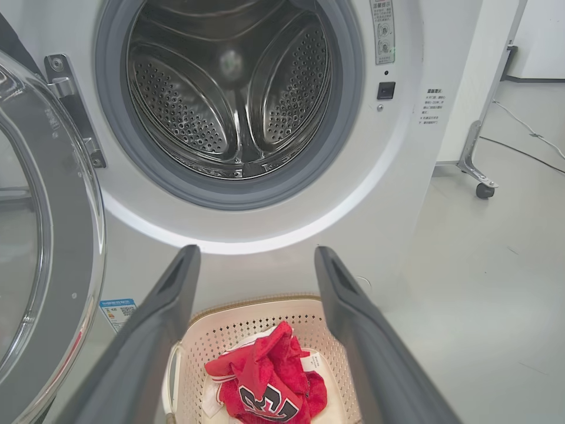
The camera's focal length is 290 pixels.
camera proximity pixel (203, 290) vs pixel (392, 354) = pixel (392, 354)
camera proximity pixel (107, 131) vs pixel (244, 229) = pixel (107, 131)
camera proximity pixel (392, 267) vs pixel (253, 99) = pixel (392, 267)
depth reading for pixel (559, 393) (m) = 0.496
